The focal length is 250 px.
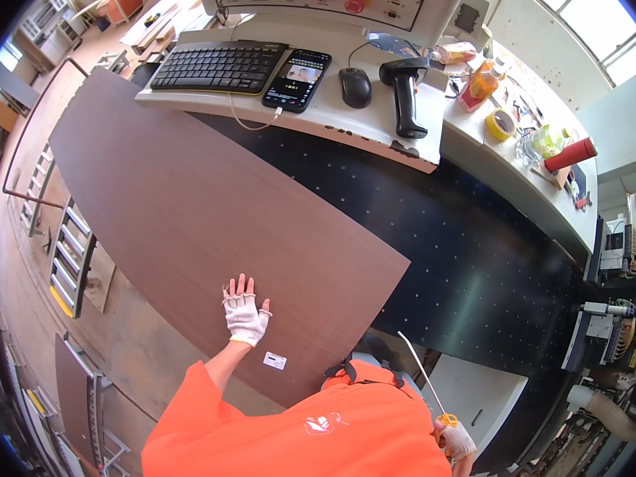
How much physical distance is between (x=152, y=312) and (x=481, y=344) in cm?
189.8

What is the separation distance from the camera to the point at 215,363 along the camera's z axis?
47.2 cm

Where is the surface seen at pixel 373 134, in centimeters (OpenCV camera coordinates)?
(8.8, -16.6, 36.1)

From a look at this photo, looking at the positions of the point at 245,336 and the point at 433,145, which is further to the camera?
the point at 245,336

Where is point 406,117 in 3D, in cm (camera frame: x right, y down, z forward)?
(14.3, -19.8, 34.6)

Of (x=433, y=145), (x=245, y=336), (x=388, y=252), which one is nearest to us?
(x=433, y=145)

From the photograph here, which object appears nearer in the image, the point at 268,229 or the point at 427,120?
the point at 427,120

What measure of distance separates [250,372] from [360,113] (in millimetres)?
701

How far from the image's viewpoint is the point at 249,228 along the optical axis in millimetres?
664

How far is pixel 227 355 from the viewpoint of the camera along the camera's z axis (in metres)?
0.51

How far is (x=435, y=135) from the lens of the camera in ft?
1.22

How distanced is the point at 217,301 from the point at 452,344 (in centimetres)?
73.1

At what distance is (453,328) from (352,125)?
0.68m

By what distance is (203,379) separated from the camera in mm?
314

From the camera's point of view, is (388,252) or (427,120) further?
(388,252)

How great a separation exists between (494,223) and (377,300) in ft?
1.69

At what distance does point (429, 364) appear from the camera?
4.641 ft

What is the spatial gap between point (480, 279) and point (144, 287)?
1.07 metres

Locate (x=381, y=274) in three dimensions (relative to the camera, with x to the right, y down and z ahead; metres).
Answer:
(0.174, 0.101, 0.659)

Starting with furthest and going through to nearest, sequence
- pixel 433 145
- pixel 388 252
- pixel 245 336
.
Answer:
pixel 388 252, pixel 245 336, pixel 433 145

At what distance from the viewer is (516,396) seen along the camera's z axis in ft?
2.12

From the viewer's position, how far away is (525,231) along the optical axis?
711 mm

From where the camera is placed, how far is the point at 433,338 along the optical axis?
66.3cm
